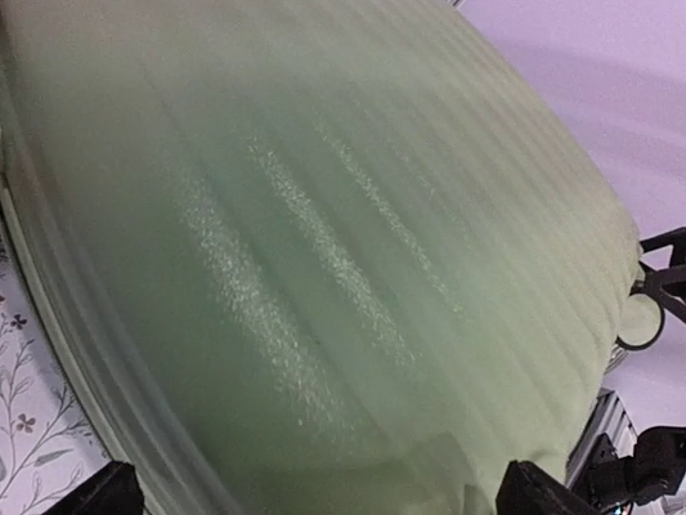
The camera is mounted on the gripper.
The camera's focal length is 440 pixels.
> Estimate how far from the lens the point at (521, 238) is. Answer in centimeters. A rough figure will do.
Roughly 18 centimeters
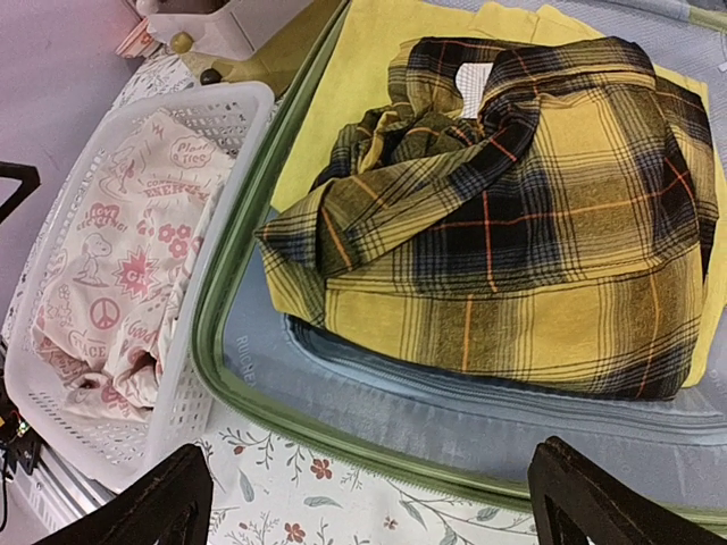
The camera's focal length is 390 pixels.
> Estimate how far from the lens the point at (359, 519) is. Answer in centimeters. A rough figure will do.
Roughly 26 centimeters
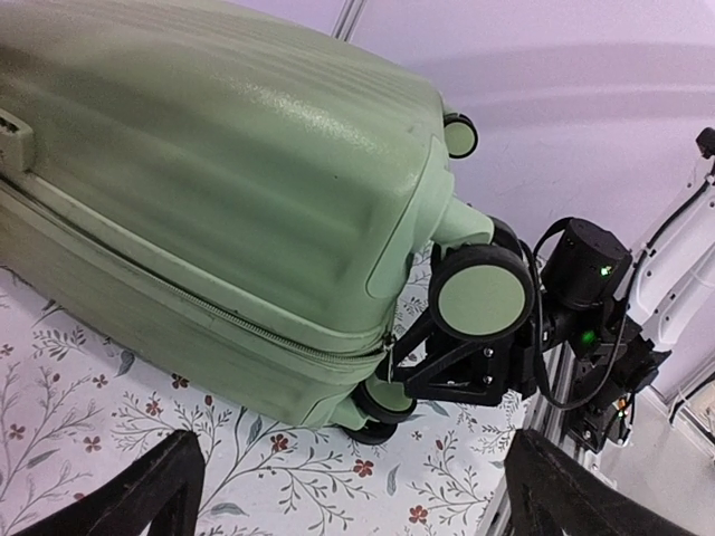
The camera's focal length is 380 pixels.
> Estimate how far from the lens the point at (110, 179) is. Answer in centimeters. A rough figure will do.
Roughly 18 centimeters
